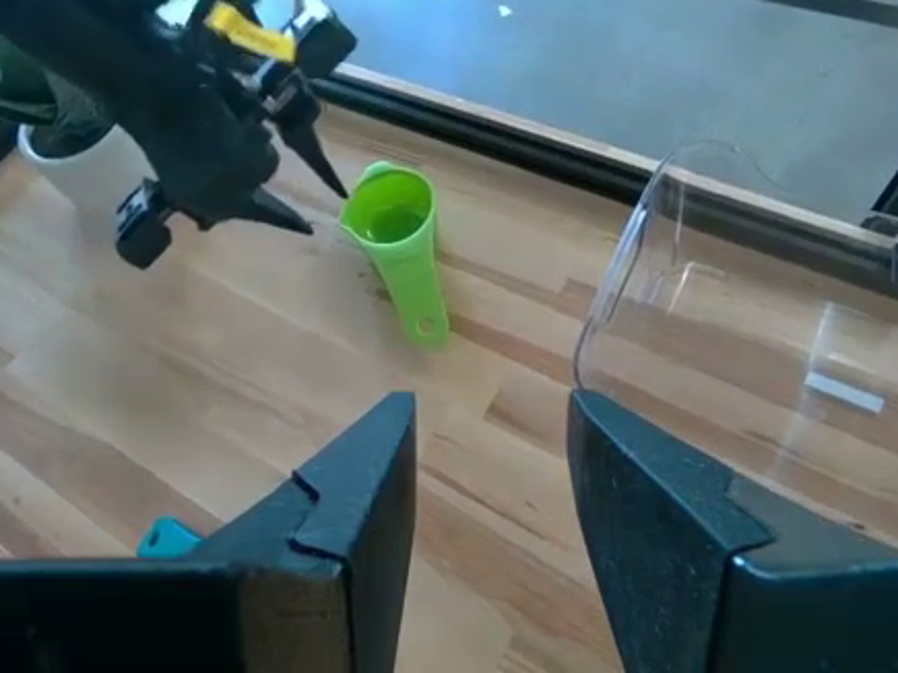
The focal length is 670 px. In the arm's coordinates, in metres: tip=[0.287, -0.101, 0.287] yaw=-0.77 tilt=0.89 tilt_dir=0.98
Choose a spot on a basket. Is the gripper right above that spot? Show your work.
Basket: at (795, 372)
Where the gripper would land: (573, 597)
Error right in the picture ≈ 0.143 m
Error up in the picture ≈ 0.121 m
Picture right, in the arm's axes = (cos(yaw), sin(yaw)) = (cos(-0.77), sin(-0.77)) = (0.718, -0.696)
Picture up, in the arm's axes = (-sin(yaw), cos(yaw)) = (0.696, 0.718)
Move = error right · picture right + error up · picture up = 0.143 · (0.718, -0.696) + 0.121 · (0.696, 0.718) = (0.187, -0.013) m
New position = tip + move = (0.287, -0.101) + (0.187, -0.013) = (0.474, -0.114) m
Distance to move = √(0.187² + (-0.013)²) = 0.187 m
Lined up (within 0.02 m)? 0.187 ≥ 0.02, so no
